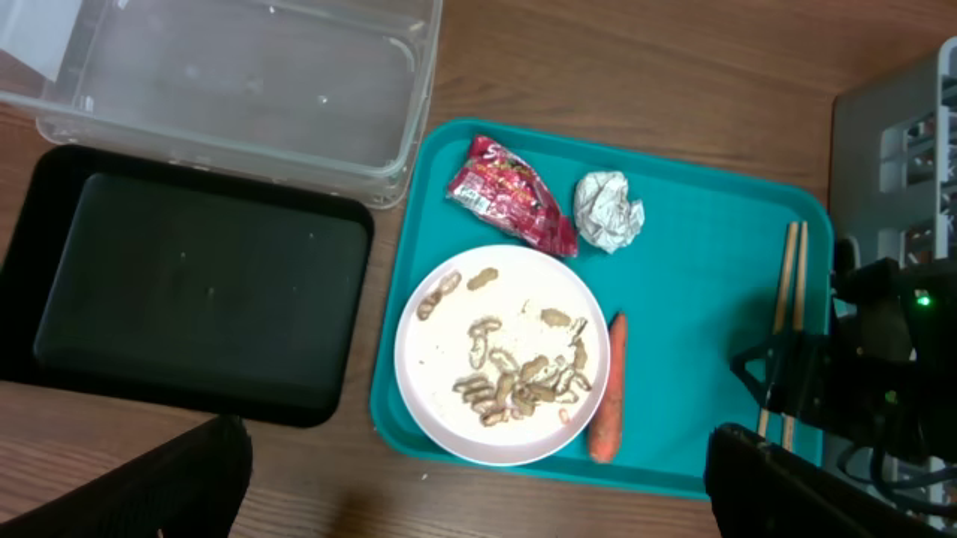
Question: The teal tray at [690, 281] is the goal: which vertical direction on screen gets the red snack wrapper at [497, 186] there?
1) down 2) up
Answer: 1

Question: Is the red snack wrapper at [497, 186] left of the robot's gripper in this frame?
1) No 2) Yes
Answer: 1

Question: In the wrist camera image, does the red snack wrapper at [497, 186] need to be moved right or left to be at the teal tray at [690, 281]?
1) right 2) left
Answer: 1

